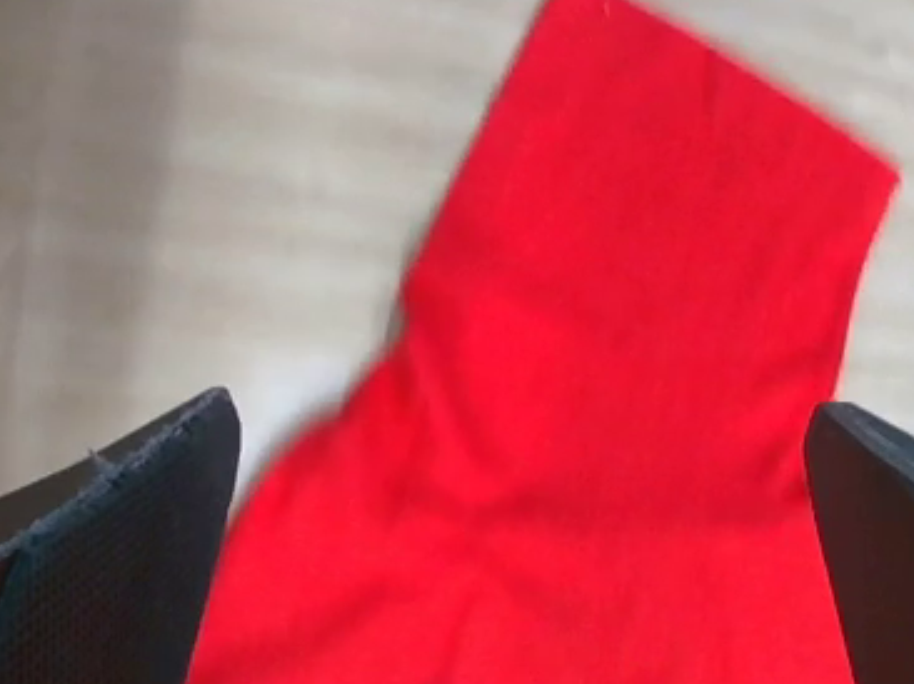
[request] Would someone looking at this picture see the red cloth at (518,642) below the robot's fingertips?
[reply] yes
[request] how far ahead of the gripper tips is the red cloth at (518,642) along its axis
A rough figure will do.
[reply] 5 centimetres
